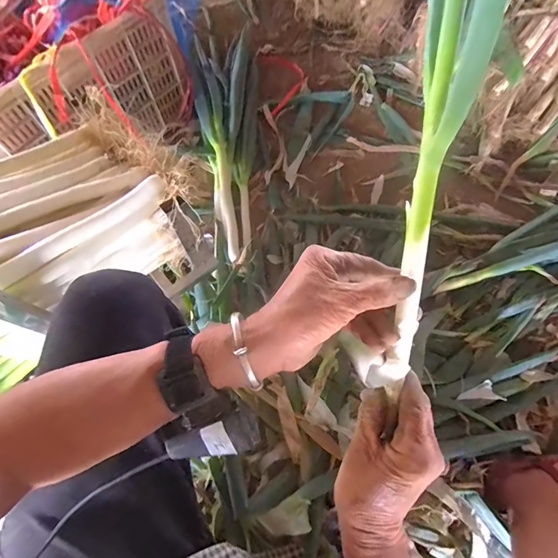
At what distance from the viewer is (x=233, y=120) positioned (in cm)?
97.0

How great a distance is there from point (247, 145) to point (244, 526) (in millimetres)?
838

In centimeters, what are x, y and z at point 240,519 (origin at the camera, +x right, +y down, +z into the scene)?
(-4.9, 31.0, 46.5)

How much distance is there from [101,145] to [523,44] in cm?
96.4

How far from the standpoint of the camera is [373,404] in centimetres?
30.2

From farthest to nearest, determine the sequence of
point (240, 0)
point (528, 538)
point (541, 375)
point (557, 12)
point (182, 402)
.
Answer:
1. point (240, 0)
2. point (557, 12)
3. point (541, 375)
4. point (528, 538)
5. point (182, 402)

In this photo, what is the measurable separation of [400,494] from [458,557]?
0.421 m

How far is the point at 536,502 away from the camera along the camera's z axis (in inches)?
23.41

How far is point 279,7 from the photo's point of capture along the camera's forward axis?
4.043ft

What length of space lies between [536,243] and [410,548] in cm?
68.0

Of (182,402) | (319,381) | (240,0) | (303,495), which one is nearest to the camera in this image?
(182,402)

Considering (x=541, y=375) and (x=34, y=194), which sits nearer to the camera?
(x=34, y=194)

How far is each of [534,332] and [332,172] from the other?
60.1cm

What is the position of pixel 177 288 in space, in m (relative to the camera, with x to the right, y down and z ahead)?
(-0.182, 0.016, 0.647)

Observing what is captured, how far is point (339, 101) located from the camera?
1039 millimetres

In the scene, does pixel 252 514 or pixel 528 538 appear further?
pixel 528 538

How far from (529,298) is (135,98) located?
3.399ft

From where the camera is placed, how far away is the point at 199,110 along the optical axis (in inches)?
38.84

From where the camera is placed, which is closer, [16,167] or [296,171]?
[16,167]

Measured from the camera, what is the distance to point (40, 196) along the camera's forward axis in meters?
0.510

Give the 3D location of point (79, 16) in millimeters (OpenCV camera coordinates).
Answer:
(-411, -542, 742)

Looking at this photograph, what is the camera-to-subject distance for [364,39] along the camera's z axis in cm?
111.8

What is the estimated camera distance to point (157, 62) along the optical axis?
2.837 feet
